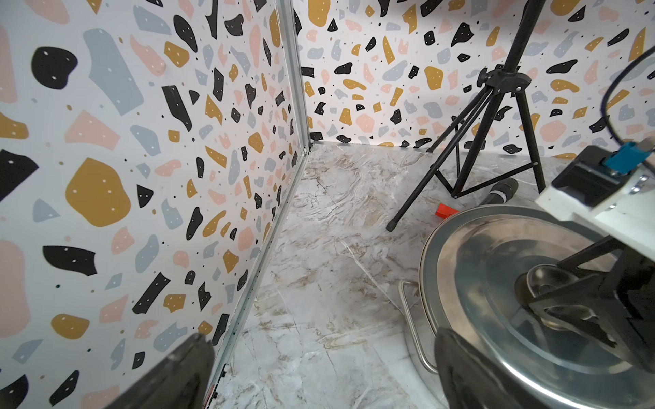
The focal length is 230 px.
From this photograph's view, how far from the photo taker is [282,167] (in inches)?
26.21

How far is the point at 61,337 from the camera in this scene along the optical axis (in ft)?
0.74

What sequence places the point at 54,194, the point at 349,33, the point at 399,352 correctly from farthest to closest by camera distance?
the point at 349,33, the point at 399,352, the point at 54,194

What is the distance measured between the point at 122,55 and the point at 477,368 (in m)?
0.39

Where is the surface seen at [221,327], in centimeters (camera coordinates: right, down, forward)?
(-20.7, 21.9, 46.8)

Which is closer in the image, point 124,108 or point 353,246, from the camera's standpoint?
point 124,108

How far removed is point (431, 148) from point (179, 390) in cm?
74.3

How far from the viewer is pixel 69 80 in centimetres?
21.5

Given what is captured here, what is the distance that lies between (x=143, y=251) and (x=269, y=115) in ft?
1.29

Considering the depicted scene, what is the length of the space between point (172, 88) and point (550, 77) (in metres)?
0.78

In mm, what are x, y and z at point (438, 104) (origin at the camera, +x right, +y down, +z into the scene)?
(316, -277, 628)

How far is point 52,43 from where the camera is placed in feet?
0.67

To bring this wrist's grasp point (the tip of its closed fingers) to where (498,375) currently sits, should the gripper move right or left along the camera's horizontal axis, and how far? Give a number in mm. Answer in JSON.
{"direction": "right", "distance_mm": 51}

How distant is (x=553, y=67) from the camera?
51.9cm

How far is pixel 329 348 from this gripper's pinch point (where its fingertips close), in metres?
0.35

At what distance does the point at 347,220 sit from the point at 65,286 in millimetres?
462

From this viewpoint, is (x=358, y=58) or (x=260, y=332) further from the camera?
(x=358, y=58)

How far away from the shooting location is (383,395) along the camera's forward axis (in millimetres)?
358

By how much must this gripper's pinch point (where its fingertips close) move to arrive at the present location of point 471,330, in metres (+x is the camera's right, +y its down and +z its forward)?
(0.154, 0.064, 0.143)

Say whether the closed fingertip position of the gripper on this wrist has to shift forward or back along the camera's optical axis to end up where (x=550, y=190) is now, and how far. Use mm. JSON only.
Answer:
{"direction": "forward", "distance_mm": 84}

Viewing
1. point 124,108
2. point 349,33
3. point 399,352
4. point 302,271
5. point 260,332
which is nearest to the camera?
point 124,108

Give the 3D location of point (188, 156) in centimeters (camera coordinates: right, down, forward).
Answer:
(-20.6, -8.0, 35.0)

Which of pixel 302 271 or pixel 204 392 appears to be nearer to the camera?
pixel 204 392

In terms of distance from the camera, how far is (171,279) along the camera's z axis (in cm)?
34.4

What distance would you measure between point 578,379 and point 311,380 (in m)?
0.32

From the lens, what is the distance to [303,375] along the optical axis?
381 millimetres

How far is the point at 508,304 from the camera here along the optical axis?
0.797 feet
